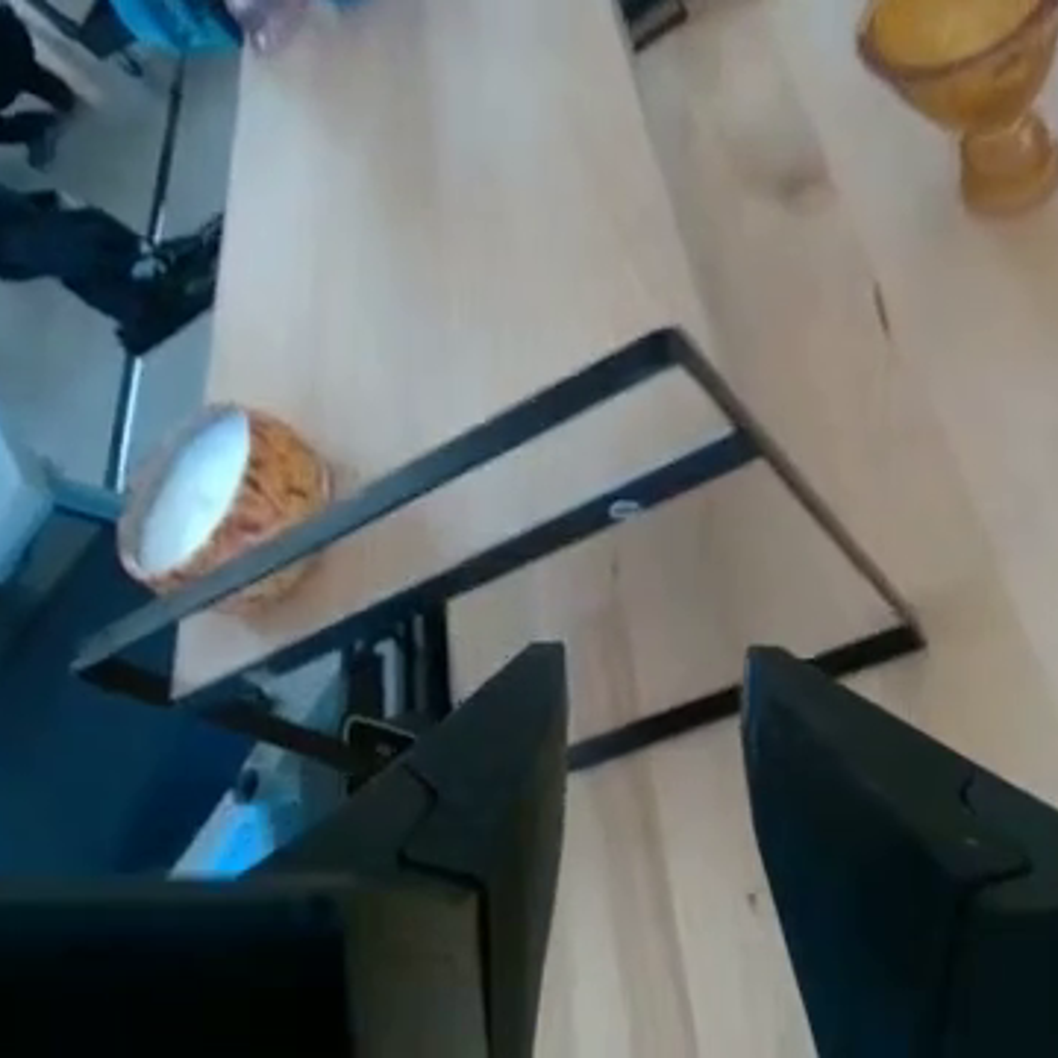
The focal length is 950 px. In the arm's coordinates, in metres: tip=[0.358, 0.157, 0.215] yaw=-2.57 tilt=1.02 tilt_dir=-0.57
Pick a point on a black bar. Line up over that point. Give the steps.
Black bar: at (583, 392)
Spot straight below the gripper: (1056, 914)
Gap right in the image ≈ -0.040 m
Gap up in the image ≈ 0.089 m
Image right, in the arm's axes = (cos(yaw), sin(yaw)) = (cos(-2.57), sin(-2.57)) = (-0.841, -0.541)
Image up, in the arm's axes = (-sin(yaw), cos(yaw)) = (0.541, -0.841)
Move = gap right × image right + gap up × image up = -0.040 × (-0.841, -0.541) + 0.089 × (0.541, -0.841) = (0.082, -0.053) m
Target = tip + move = (0.358, 0.157) + (0.082, -0.053) = (0.440, 0.104) m
Distance to move = √(0.082² + (-0.053)²) = 0.098 m
Lined up to begin with (within 0.02 m)? 0.098 ≥ 0.02, so no
